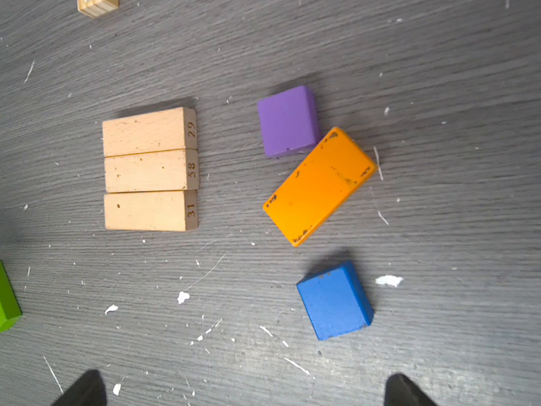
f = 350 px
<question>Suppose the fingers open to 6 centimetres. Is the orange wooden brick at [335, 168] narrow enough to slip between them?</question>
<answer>yes</answer>
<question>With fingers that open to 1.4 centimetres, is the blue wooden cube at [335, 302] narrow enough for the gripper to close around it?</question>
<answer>no</answer>
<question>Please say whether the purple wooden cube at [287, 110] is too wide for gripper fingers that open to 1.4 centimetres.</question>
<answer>yes</answer>
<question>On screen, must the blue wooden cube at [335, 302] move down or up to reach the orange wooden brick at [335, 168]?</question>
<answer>up</answer>
